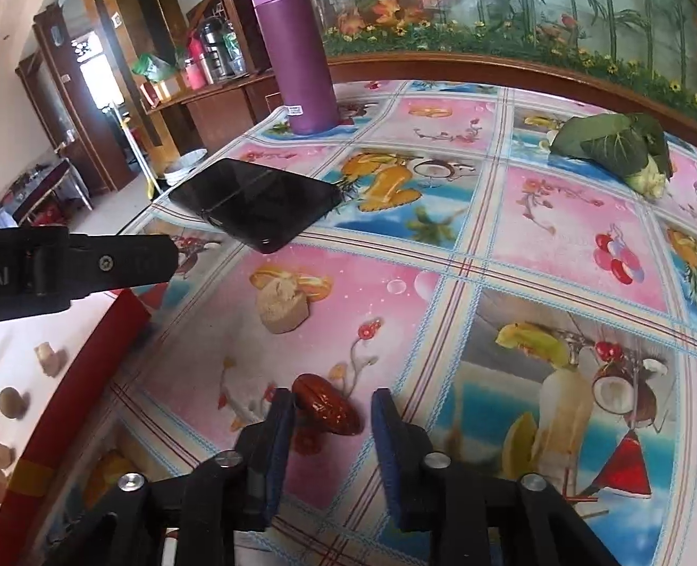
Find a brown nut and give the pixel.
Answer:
(11, 402)

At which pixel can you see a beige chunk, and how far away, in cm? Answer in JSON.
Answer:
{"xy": [282, 305], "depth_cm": 16.6}

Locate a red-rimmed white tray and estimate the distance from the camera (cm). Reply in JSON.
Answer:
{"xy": [82, 379], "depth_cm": 13.2}

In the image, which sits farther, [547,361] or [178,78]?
[178,78]

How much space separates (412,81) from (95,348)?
486 mm

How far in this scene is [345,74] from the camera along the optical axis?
42.18 inches

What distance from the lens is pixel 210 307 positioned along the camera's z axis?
18.2 centimetres

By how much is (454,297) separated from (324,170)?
0.581ft

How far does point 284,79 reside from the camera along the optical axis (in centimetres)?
31.9

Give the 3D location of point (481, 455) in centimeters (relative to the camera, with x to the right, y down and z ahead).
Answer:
(5.2, 6.3, 10.3)

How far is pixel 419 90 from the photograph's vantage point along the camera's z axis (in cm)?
38.1

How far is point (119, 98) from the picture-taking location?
5.126 feet

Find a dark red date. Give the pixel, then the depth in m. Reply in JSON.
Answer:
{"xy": [329, 407], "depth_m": 0.119}

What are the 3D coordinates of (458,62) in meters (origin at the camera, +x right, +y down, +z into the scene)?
(0.366, -0.730, 0.851)

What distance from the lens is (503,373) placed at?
4.91 inches

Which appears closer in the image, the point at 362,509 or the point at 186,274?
the point at 362,509

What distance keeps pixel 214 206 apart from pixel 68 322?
15.3 cm

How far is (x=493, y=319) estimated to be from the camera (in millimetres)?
144

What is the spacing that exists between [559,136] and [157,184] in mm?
2405

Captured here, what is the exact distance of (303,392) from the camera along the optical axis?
12.4cm

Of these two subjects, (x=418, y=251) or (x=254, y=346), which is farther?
(x=418, y=251)
